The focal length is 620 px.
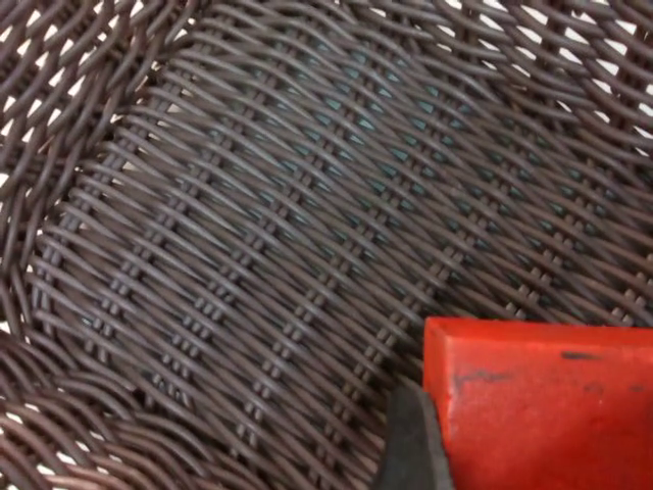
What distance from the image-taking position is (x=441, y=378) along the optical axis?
10.2 cm

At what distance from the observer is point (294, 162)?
0.177 meters

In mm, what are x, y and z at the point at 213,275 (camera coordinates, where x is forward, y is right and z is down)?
(172, -31, 4)

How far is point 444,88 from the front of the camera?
0.176 m

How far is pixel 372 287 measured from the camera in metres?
0.166

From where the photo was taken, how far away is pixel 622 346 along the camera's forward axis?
10.1 cm

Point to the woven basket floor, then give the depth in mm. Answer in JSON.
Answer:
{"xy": [256, 256], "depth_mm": 172}

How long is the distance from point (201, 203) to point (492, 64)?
9.0cm

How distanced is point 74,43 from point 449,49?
10.4 cm

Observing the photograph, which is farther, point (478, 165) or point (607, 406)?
point (478, 165)

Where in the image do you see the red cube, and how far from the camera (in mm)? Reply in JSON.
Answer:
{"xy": [541, 403], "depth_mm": 98}

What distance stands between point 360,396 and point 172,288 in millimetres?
59

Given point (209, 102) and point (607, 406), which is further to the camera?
point (209, 102)

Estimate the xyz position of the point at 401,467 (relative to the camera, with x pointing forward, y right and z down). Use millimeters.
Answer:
(80, 10, 26)

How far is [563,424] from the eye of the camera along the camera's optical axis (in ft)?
0.324

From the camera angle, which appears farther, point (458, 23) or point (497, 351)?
point (458, 23)

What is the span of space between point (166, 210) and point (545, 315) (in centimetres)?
10.7

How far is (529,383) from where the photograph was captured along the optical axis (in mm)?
98

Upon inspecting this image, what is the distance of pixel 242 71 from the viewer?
0.185 meters
